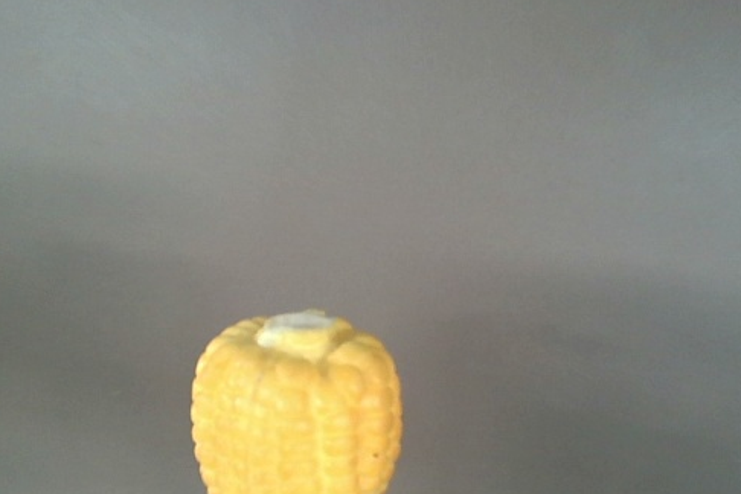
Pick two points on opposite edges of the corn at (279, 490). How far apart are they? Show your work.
True size ≈ 4.0 cm
Opposite edges: (208, 490), (384, 490)
Apparent size = 384 - 208 = 176 px
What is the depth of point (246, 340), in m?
0.132
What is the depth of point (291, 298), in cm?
32.9
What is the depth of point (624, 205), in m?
0.299
